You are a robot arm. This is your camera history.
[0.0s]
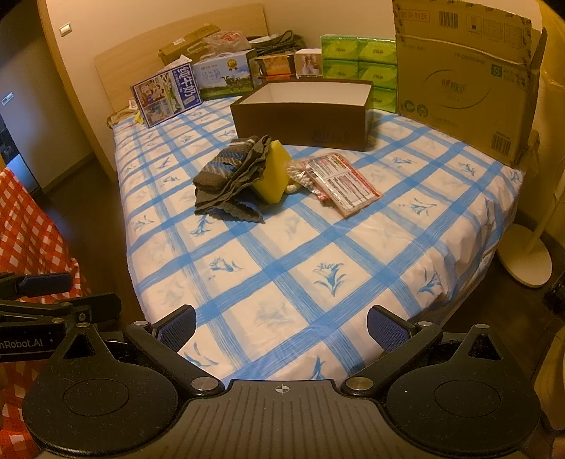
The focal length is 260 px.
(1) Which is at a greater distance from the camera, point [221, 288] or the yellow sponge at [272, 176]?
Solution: yellow sponge at [272, 176]
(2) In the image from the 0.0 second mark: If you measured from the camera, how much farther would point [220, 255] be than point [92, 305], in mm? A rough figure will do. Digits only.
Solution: 291
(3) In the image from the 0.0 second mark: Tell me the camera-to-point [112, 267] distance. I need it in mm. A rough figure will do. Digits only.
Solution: 1178
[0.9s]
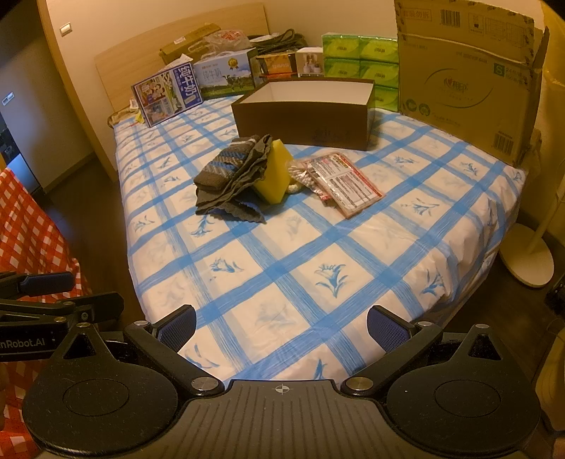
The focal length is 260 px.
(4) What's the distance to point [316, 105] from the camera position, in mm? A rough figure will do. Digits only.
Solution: 529
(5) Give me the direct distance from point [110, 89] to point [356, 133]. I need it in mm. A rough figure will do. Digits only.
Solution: 1721
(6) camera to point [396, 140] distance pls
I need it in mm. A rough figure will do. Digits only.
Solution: 590
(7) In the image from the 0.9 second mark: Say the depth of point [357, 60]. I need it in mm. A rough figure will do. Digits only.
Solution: 669
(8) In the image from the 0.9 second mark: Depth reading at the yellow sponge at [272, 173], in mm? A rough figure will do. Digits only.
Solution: 459
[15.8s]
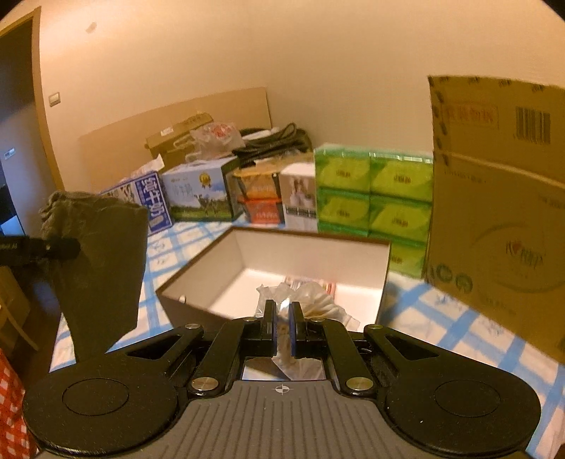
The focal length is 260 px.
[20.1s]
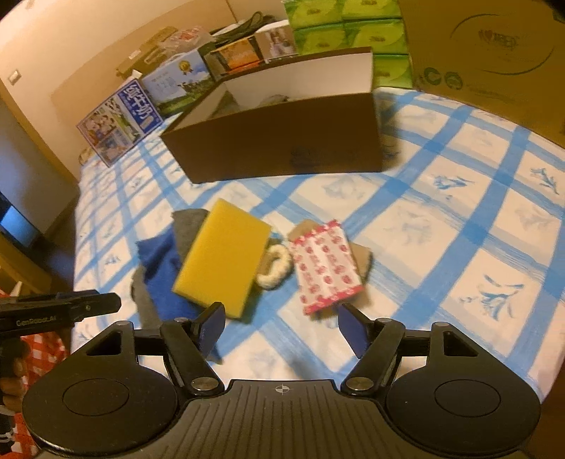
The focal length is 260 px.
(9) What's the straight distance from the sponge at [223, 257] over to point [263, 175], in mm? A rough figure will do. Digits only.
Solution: 190
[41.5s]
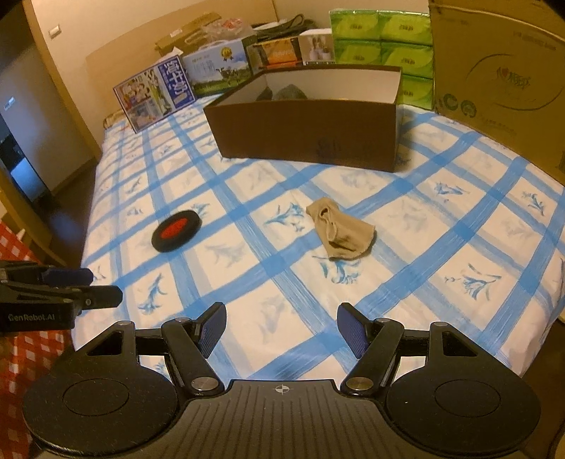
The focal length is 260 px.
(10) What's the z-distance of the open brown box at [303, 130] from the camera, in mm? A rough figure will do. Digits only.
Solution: 392
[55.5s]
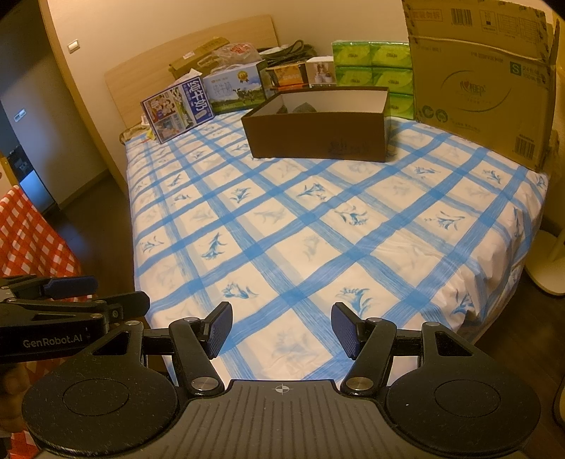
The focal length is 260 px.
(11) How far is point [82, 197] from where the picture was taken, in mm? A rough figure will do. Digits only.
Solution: 2354
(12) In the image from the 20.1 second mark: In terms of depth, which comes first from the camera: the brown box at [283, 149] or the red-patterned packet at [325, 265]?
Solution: red-patterned packet
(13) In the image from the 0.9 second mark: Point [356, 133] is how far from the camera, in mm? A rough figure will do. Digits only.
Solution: 545
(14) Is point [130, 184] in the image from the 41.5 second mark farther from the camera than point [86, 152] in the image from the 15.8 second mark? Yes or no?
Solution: no
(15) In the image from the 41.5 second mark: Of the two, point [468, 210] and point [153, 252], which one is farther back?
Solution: point [153, 252]
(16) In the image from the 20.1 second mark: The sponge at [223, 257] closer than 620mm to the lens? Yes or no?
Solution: yes
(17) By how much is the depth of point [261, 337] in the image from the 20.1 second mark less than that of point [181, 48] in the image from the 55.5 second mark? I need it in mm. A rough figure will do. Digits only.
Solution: 1111
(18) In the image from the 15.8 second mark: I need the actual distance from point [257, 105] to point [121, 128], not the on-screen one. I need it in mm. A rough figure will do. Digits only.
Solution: 948
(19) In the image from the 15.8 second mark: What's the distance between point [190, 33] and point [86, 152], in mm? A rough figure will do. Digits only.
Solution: 1035
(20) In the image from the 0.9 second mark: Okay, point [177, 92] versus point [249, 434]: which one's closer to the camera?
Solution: point [249, 434]
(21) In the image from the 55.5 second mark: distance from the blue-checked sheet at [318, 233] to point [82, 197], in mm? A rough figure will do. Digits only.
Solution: 3059
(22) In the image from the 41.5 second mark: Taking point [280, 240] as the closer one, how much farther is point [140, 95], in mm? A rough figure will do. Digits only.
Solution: 435
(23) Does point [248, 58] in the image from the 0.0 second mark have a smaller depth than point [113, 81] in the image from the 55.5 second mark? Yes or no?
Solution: yes
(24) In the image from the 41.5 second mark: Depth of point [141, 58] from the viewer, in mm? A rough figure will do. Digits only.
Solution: 1168
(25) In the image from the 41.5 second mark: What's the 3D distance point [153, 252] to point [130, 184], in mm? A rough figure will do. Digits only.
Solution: 294
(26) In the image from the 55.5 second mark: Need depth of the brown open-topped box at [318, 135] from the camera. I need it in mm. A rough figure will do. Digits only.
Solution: 552
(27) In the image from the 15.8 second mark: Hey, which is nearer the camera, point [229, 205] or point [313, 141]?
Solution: point [229, 205]
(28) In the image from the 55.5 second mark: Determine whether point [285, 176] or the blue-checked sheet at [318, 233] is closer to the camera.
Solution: blue-checked sheet at [318, 233]
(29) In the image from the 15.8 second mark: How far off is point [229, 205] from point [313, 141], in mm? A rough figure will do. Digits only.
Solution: 862
